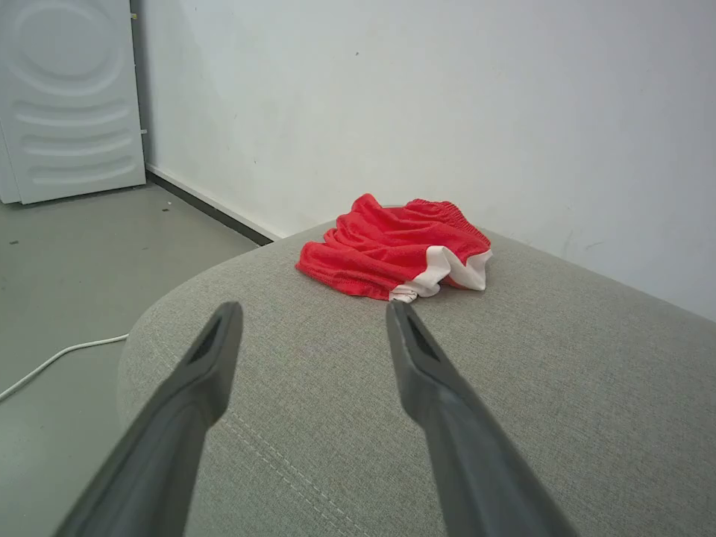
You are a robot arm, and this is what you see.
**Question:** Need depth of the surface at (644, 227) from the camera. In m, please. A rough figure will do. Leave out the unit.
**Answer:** 0.60

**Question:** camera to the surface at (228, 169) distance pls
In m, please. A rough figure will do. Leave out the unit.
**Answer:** 1.18

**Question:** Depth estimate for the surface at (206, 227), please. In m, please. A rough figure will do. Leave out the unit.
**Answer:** 1.30

